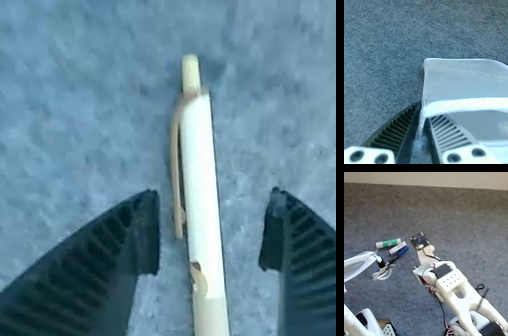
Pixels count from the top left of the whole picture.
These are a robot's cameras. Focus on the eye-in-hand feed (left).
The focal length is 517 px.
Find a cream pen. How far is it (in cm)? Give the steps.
Pixel: (201, 222)
Edges: (174, 221), (218, 218)
Size in the image = √((218 − 174)² + (221 − 218)²) = 44 px
Physical size ≈ 1.5 cm
Distance from the camera = focal length × physical size / size in the image = 517 × 1.5 / 44 = 17.6 cm
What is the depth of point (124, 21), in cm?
17.4
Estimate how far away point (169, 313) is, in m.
0.171
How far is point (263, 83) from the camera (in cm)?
17.1
